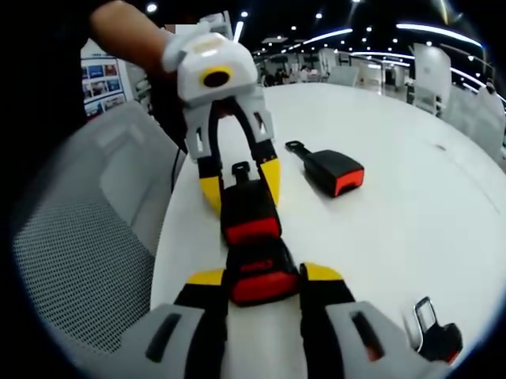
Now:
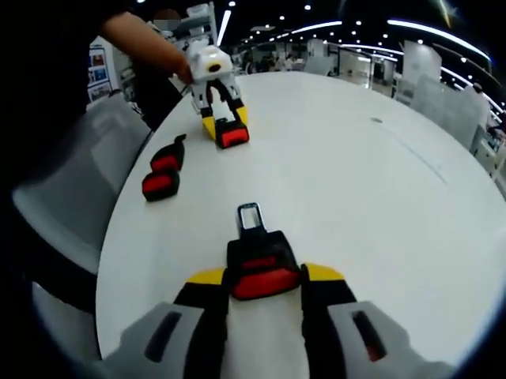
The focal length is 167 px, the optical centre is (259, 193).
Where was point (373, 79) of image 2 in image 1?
[385, 86]
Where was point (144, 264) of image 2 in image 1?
out of view
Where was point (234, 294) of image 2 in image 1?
on the gripper
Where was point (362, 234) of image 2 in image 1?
out of view
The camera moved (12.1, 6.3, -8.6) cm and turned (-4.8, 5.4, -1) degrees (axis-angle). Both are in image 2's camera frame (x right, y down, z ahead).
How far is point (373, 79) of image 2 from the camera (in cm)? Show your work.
In image 1: (385, 86)
Lens distortion: too large to triangulate
Depth ~ 360.3 cm
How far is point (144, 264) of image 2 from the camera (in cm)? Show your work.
In image 1: out of view, so can't triangulate
Depth ~ 13.2 cm
